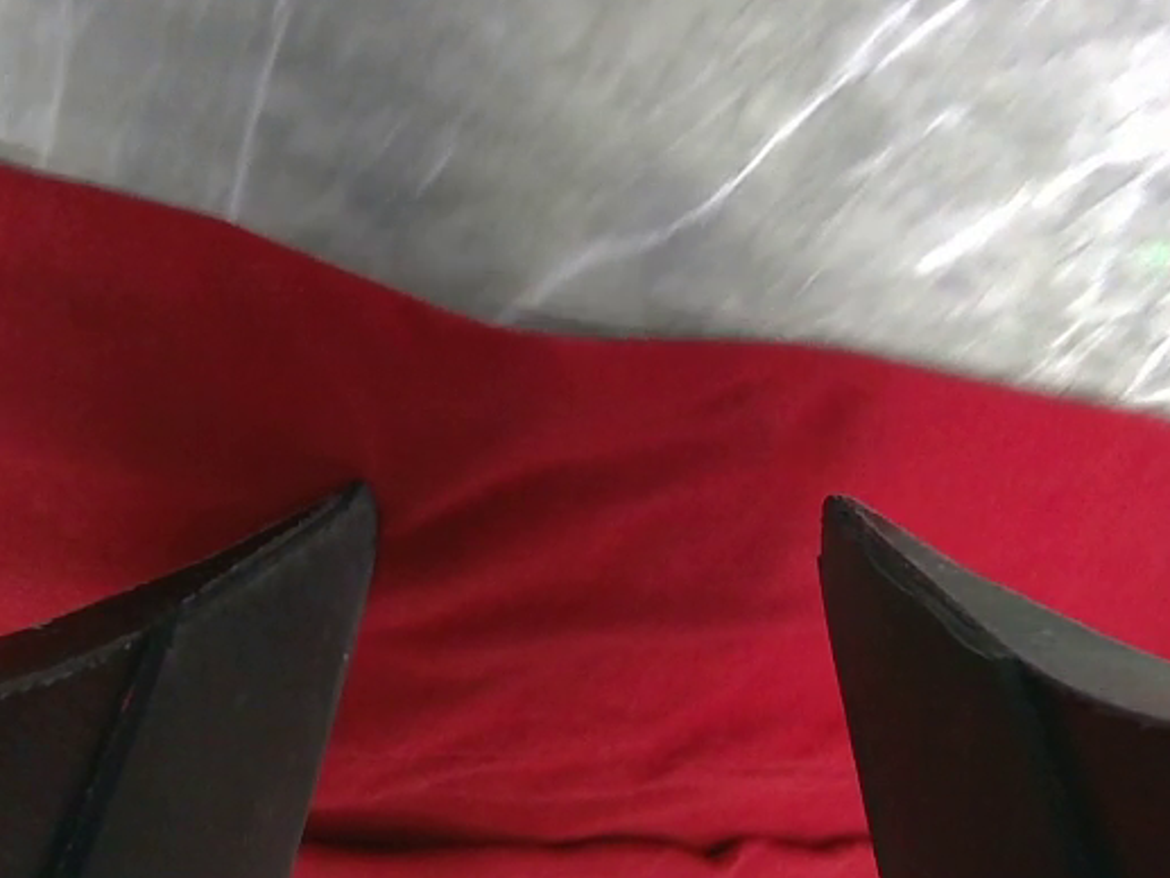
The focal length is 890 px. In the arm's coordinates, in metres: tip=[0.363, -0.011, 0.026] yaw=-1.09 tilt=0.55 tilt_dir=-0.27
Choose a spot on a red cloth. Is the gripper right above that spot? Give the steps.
Red cloth: pixel (591, 734)
Where the gripper would land: (563, 469)
Error right in the picture ≈ 0.004 m
Error up in the picture ≈ -0.068 m
Picture right, in the arm's axes = (cos(yaw), sin(yaw)) = (cos(-1.09), sin(-1.09)) = (0.462, -0.887)
Picture up, in the arm's axes = (-sin(yaw), cos(yaw)) = (0.887, 0.462)
Move = error right × picture right + error up × picture up = 0.004 × (0.462, -0.887) + (-0.068) × (0.887, 0.462) = (-0.058, -0.035) m
Target = tip + move = (0.363, -0.011) + (-0.058, -0.035) = (0.305, -0.046) m
Length of the move = √((-0.058)² + (-0.035)²) = 0.068 m
Lined up (within 0.02 m)? 0.068 ≥ 0.02, so no
